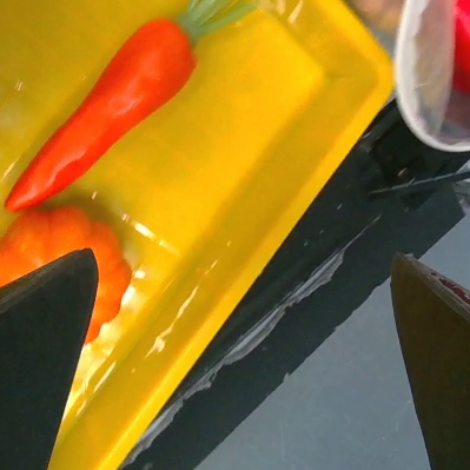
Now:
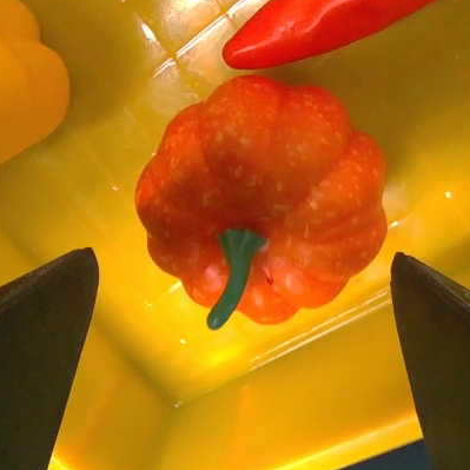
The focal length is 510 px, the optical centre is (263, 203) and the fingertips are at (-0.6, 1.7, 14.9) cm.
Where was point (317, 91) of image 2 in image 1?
[67, 208]
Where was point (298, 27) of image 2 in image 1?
[44, 181]
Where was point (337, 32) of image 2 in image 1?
[65, 178]
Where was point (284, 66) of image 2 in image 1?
[42, 202]
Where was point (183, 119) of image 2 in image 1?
out of view
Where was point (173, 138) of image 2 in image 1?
out of view
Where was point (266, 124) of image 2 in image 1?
[46, 232]
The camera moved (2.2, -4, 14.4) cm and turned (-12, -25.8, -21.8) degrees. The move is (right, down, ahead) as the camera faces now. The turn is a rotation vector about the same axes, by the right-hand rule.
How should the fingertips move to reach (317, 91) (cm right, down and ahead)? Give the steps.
Same point in image 1: (67, 208)
Lens distortion: small, but there's too little parallax to triangulate reliably
Depth by eye: about 15.7 cm
Right of the camera = (x - centre x) * depth / focal length = (317 - 263) * 15.7 / 510 = 1.7 cm
Down from the camera = (y - centre y) * depth / focal length = (91 - 203) * 15.7 / 510 = -3.4 cm
From the fingertips = (right, down, depth) - fingertips = (1.7, -3.4, 15.7) - (-0.6, 1.7, 14.9) = (2.3, -5.1, 0.8) cm
Is that point where the fingertips would close? no
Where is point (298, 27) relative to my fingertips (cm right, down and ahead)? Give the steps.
Same point in image 1: (44, 181)
Lens distortion: small, but there's too little parallax to triangulate reliably
Depth by eye: about 15.1 cm
Right of the camera = (x - centre x) * depth / focal length = (298 - 263) * 15.1 / 510 = 1.0 cm
Down from the camera = (y - centre y) * depth / focal length = (27 - 203) * 15.1 / 510 = -5.2 cm
From the fingertips = (right, down, depth) - fingertips = (1.0, -5.2, 15.1) - (-0.6, 1.7, 14.9) = (1.6, -6.9, 0.2) cm
Is that point where the fingertips would close? no
